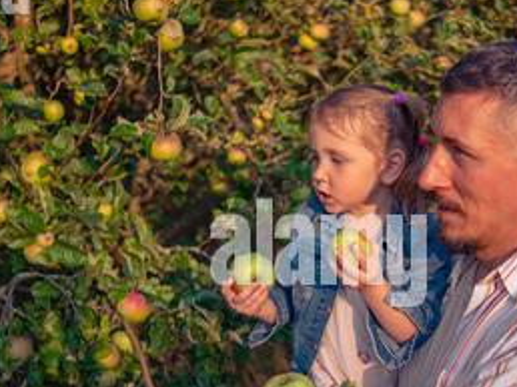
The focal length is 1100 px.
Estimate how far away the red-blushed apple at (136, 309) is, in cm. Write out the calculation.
Opposite edges: (123, 296), (146, 319)
Physical size ≈ 6.7 cm
Size in pixels = √((146 - 123)² + (319 - 296)²) = 33 px
Distance from the camera = focal length · physical size / size in pixels = 1100 · 6.7 / 33 = 223.3 cm
